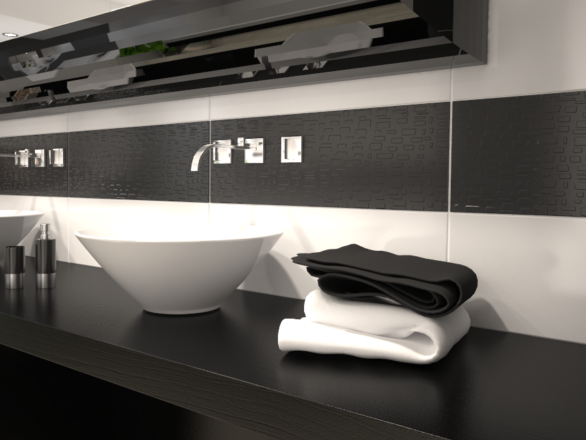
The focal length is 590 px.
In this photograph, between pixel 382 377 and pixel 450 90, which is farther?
pixel 450 90

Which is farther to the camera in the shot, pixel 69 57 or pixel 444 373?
pixel 69 57

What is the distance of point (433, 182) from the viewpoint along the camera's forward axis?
152 centimetres

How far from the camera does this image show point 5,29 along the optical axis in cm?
230

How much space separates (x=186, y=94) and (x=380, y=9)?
85 cm

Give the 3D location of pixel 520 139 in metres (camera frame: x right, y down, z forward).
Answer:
(0.53, -0.19, 1.38)

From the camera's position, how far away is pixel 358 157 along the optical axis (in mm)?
1650

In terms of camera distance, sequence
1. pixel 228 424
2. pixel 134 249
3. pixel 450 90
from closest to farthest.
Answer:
pixel 134 249, pixel 450 90, pixel 228 424

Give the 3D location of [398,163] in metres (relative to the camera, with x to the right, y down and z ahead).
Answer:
(0.28, -0.15, 1.57)

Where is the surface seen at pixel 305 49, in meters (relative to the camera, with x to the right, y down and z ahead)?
(0.03, -0.44, 1.52)

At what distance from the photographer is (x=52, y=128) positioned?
8.53 feet

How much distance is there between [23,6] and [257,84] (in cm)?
108

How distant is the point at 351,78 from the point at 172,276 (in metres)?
0.72

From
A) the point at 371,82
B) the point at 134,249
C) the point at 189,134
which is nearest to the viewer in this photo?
the point at 134,249

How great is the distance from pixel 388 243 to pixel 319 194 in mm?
265

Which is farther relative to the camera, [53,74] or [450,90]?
[53,74]

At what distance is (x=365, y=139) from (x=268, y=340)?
0.63 metres

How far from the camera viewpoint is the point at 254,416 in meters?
1.03

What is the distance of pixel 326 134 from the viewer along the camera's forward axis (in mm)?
1713

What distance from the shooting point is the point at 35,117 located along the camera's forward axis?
2.68m

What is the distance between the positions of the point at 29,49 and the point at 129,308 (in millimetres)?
1175

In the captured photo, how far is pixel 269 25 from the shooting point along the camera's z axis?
1529 mm

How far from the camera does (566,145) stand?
51.9 inches
